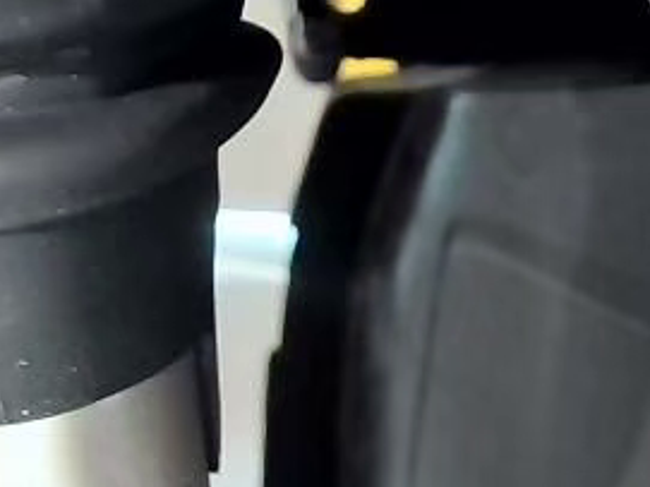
Point [32, 346] appears at a camera distance of 7.4 centimetres.
Seen from the camera, point [181, 447] lies at a depth of 9.2 centimetres.
From the viewpoint of this photo, point [44, 430] is 8.0 centimetres away.
The range from the camera to point [121, 279] is 7.4 centimetres.
The camera sees point [147, 214] at a depth of 7.2 centimetres.
Judging by eye, point [176, 454] is 9.1 centimetres from the camera.
